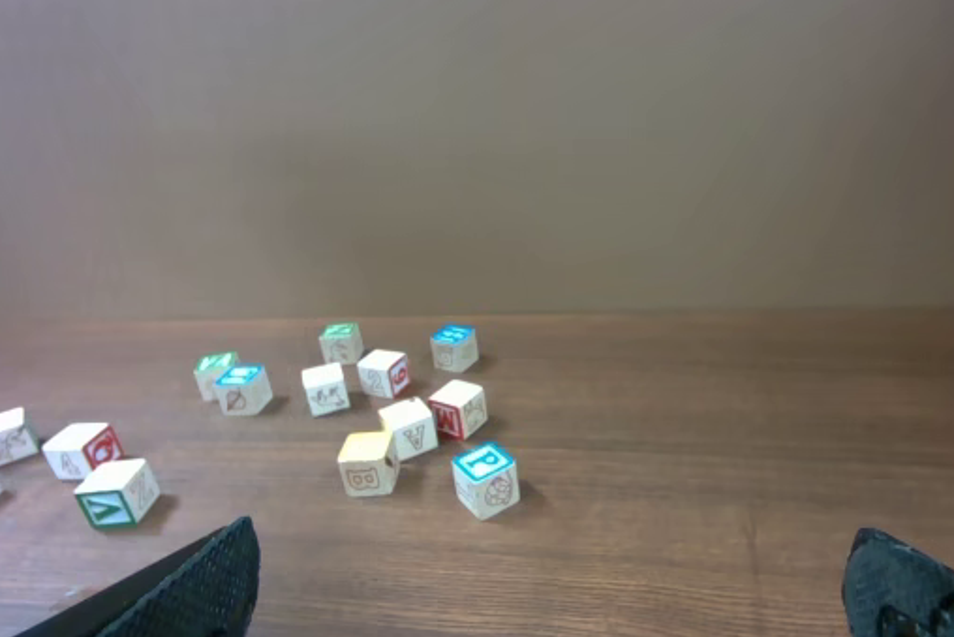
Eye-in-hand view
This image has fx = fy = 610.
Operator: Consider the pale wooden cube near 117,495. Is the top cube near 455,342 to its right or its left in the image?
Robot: Right
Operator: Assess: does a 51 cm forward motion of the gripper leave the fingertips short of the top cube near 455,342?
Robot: Nope
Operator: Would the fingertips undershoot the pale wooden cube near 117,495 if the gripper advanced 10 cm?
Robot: Yep
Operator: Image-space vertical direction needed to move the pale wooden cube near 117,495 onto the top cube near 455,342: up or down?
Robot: Up
